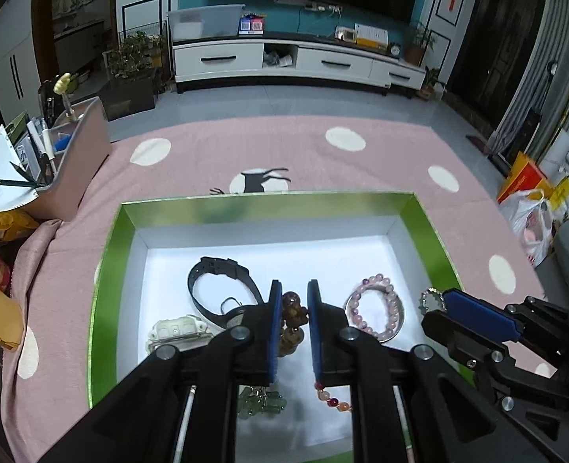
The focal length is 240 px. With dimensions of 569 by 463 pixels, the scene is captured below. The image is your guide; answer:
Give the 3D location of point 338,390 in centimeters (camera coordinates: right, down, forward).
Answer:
(4.4, 13.4, 16.9)

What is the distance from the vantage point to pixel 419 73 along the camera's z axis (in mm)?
1552

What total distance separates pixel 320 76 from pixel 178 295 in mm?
1805

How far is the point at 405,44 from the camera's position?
4.948 ft

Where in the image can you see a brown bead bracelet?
(293,316)

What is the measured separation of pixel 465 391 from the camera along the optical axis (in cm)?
4.3

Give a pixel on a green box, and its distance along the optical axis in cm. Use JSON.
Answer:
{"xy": [108, 271], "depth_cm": 14.6}

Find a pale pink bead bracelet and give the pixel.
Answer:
(374, 306)

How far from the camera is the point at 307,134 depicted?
382mm

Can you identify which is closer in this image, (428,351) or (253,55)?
(428,351)

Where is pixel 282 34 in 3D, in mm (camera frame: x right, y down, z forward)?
(-28, -1390, 1308)

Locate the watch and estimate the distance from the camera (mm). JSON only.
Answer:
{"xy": [218, 286], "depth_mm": 216}

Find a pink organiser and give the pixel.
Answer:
(76, 159)

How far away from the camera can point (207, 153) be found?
329 millimetres

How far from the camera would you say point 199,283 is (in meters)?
0.215

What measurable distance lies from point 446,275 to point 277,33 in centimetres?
190.1

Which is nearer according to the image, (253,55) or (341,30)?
(253,55)

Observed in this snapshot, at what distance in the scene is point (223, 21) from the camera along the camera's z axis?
3.489 ft

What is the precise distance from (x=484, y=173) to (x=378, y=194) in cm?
173.9

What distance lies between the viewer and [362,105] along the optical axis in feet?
4.975

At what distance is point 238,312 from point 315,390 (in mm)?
92

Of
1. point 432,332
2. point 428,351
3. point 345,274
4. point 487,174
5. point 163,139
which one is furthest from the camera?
point 487,174
